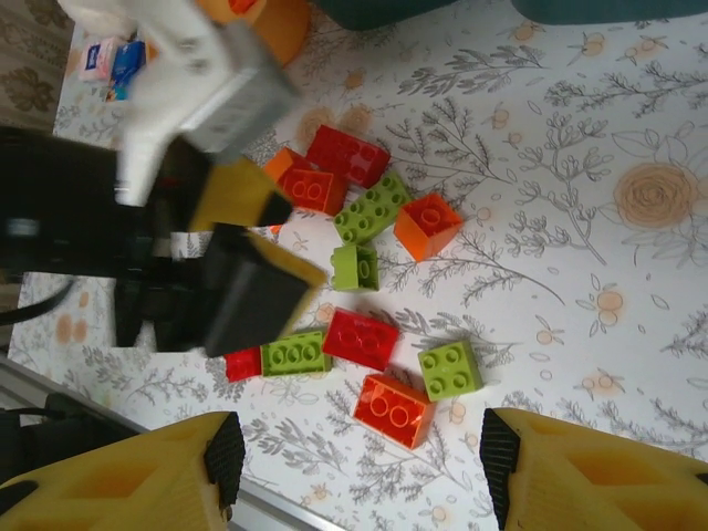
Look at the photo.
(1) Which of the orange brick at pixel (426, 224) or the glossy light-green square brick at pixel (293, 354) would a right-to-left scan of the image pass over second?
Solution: The glossy light-green square brick.
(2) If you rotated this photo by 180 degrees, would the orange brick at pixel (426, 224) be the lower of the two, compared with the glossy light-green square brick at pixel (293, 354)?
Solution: Yes.
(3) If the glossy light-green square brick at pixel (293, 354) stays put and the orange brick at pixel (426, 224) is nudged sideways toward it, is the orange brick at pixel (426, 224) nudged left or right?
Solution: Left.
